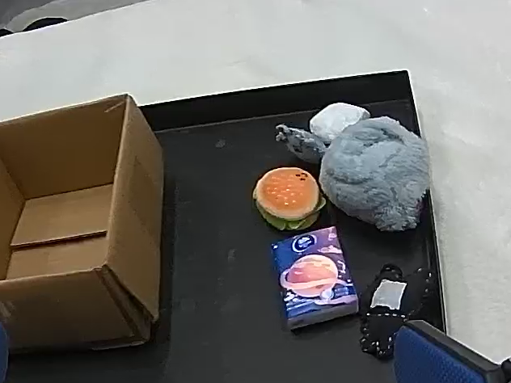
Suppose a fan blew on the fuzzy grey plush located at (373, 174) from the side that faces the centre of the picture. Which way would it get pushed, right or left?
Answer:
right
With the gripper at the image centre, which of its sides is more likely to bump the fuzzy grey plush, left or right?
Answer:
right
